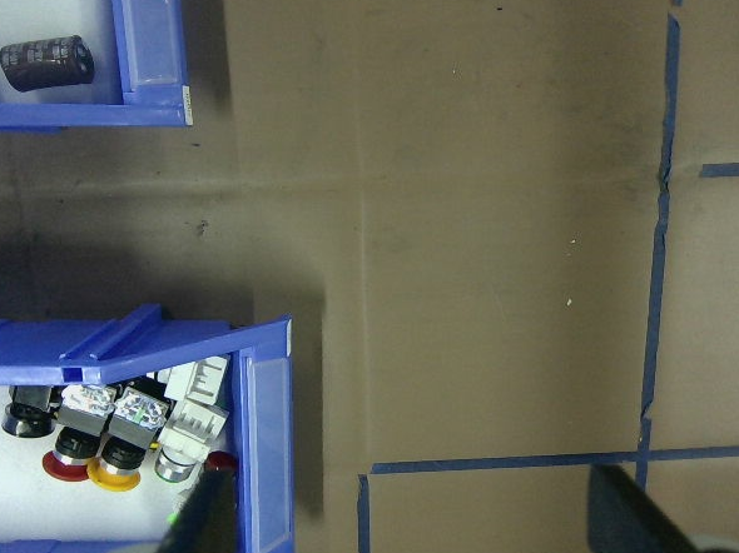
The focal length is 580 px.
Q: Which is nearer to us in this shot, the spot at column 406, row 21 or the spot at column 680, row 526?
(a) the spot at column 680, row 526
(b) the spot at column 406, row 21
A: (b)
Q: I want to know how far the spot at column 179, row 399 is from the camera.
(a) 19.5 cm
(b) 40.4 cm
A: (b)
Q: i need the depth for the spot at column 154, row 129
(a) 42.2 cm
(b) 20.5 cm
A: (a)
